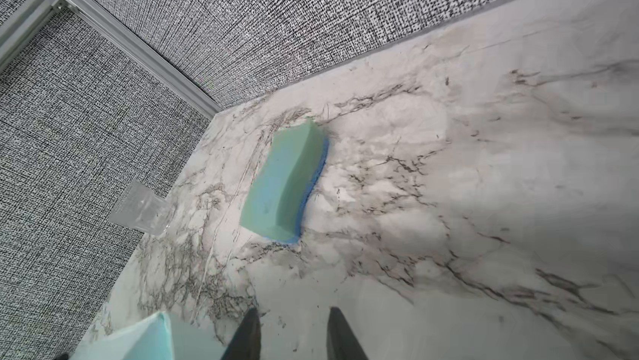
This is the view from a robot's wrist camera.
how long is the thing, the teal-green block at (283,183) 114 mm
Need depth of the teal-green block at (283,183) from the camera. 229 mm
